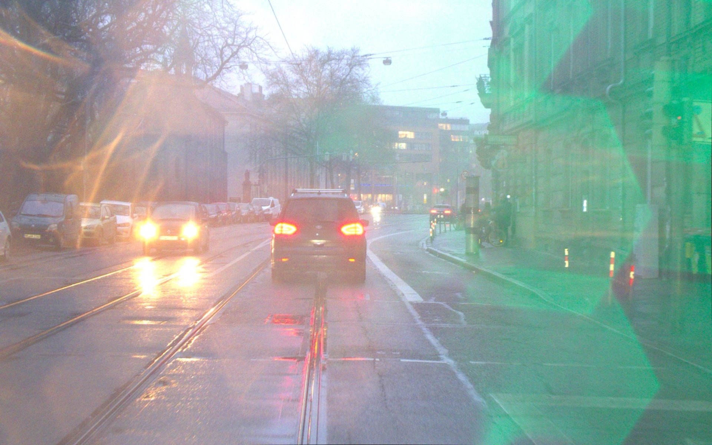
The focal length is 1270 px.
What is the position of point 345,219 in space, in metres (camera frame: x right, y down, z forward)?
(-0.16, 0.03, 23.67)

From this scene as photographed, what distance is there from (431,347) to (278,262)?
1040 cm

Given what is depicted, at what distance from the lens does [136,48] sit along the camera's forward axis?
182ft

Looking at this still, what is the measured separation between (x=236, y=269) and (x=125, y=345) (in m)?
15.7

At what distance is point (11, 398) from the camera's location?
9890mm

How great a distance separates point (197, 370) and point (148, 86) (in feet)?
187

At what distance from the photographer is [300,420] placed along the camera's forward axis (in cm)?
886

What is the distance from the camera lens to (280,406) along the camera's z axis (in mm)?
9354

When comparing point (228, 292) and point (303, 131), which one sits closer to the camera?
point (228, 292)

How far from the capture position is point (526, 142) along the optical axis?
144ft

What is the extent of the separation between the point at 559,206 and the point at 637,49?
26.7 meters

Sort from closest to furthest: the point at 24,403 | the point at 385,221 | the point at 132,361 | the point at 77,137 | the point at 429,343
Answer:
the point at 24,403
the point at 132,361
the point at 429,343
the point at 385,221
the point at 77,137

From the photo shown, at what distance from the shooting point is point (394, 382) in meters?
10.8

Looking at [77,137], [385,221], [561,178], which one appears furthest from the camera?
[77,137]

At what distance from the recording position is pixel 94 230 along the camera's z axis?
144ft

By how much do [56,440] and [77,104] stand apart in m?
49.1

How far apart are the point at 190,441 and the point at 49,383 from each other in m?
2.75

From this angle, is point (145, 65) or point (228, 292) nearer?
point (228, 292)

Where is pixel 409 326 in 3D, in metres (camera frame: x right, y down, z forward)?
(0.71, 1.35, 15.95)

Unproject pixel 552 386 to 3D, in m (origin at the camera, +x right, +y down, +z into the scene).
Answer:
(1.72, 1.45, 11.03)

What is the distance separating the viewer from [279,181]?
940 inches

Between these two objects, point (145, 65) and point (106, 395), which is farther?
point (145, 65)

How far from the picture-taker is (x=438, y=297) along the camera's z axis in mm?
21172
